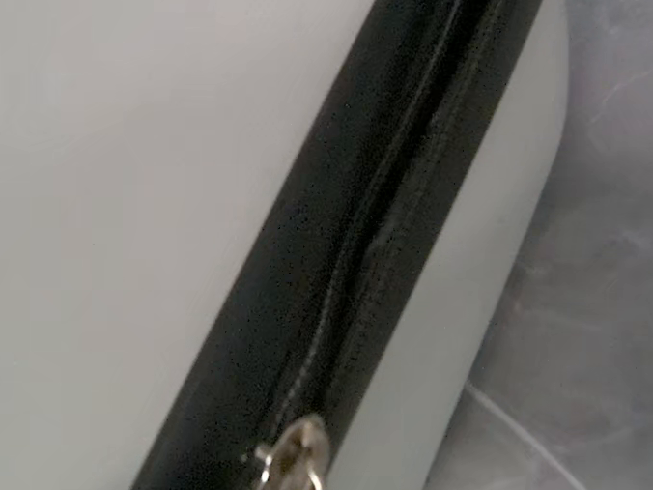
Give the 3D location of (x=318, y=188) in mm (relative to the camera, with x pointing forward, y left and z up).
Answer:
(96, 1, 8)

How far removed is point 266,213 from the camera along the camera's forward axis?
91 millimetres

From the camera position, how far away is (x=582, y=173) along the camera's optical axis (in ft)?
0.720

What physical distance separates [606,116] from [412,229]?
0.145m

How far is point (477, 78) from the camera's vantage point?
4.40 inches

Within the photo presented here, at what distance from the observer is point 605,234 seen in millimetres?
210

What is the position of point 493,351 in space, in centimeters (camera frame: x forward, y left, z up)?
(21.4, -5.4, -3.1)

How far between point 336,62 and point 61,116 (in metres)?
0.042

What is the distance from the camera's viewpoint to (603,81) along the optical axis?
227 mm

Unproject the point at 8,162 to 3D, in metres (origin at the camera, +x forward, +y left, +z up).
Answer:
(0.065, 0.032, 0.008)

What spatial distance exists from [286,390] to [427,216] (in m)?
0.036

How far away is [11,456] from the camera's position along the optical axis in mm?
74

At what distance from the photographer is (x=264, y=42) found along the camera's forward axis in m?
0.084

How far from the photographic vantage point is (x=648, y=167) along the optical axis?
211 mm

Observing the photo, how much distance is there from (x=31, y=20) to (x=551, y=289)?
184 mm

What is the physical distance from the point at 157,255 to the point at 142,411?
0.065 ft

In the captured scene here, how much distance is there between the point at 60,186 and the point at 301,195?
0.118ft

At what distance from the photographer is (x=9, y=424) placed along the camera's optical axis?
7.3 centimetres
